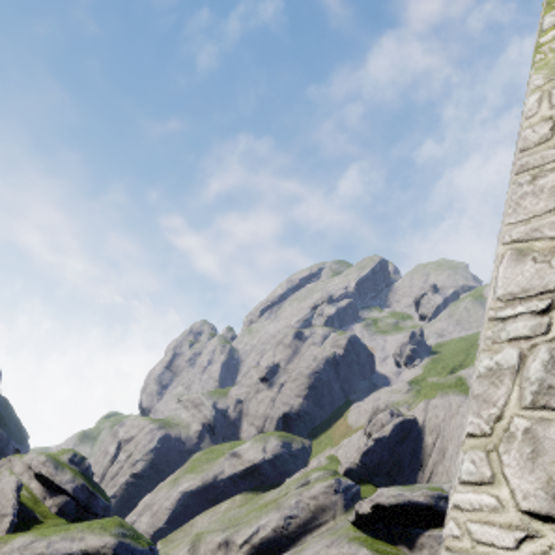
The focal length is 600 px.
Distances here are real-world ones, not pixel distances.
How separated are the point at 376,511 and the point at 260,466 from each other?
32.8m

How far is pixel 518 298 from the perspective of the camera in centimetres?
415

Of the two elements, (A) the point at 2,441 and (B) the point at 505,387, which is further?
(A) the point at 2,441

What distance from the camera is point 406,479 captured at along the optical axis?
7078 centimetres

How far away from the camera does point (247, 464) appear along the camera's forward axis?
252ft

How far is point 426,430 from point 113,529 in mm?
44679

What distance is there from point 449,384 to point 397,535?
36983 millimetres

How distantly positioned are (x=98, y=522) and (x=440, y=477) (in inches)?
1690

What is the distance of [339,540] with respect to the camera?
47.5 metres

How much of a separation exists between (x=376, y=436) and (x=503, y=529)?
69.5 metres

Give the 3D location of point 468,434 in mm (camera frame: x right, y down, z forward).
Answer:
(1085, 957, 3902)

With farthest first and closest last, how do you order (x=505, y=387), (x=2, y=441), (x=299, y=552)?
1. (x=2, y=441)
2. (x=299, y=552)
3. (x=505, y=387)

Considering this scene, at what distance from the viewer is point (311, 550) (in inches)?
1913

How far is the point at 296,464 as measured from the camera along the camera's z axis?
80.7 meters

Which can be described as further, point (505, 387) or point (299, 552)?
point (299, 552)

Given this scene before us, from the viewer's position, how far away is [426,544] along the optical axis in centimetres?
4581

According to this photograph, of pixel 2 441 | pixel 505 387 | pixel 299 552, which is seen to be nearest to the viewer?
pixel 505 387

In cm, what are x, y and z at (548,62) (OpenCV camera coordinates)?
(194, -160, 508)

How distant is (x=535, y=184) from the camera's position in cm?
454

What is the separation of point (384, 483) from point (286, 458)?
13.9 m

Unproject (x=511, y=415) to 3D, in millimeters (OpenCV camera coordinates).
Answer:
(1266, 800, 3750)

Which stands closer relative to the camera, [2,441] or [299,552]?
[299,552]

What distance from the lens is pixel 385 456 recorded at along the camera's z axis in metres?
71.2
